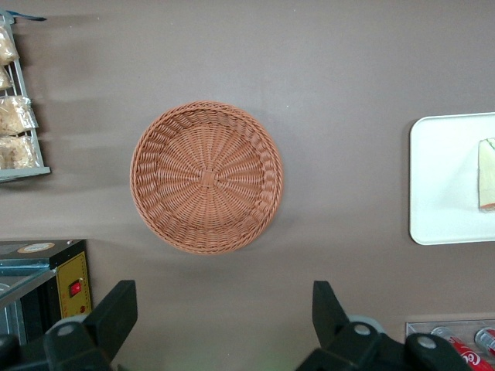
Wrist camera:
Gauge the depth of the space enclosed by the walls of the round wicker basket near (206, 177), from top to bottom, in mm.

about 44 mm

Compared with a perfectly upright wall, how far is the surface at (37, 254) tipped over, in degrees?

about 2 degrees

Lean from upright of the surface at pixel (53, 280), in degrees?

about 7 degrees

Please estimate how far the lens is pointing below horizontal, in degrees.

about 83 degrees

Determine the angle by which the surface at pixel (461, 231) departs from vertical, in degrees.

about 89 degrees

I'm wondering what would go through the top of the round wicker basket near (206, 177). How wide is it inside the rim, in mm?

about 276 mm

